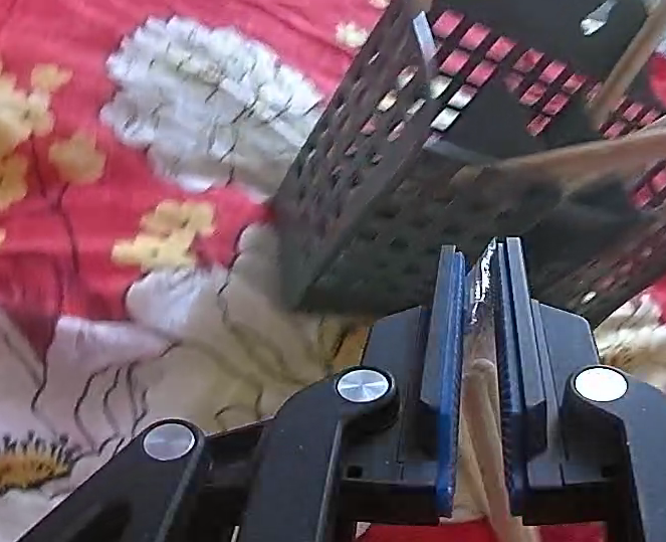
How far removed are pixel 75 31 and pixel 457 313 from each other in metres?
0.243

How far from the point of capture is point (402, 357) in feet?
0.310

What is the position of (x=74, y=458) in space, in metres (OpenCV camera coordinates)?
(-0.083, 0.062, 0.180)

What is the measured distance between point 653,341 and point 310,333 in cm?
22.1

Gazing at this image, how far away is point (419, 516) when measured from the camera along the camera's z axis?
77mm

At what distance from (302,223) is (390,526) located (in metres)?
0.123

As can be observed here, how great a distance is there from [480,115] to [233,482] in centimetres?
20.2

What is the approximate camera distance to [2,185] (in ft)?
0.720

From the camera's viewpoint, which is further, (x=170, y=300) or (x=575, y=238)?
(x=575, y=238)

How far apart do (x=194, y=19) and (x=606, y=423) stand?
0.298 meters

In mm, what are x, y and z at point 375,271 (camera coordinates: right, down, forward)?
(16, 0, 234)

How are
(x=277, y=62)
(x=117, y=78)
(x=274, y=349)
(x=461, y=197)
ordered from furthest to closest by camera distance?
1. (x=277, y=62)
2. (x=117, y=78)
3. (x=274, y=349)
4. (x=461, y=197)

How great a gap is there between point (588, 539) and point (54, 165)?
10.89 inches

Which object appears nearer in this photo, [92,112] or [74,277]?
[74,277]

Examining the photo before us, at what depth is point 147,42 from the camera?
27.9 cm

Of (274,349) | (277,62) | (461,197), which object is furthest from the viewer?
(277,62)

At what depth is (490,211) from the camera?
210mm

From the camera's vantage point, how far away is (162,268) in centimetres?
22.3

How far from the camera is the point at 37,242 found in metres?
0.211

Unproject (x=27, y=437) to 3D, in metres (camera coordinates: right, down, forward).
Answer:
(-0.096, 0.056, 0.173)

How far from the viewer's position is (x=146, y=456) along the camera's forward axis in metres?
0.076

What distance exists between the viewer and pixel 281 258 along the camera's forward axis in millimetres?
261

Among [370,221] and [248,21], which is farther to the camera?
[248,21]
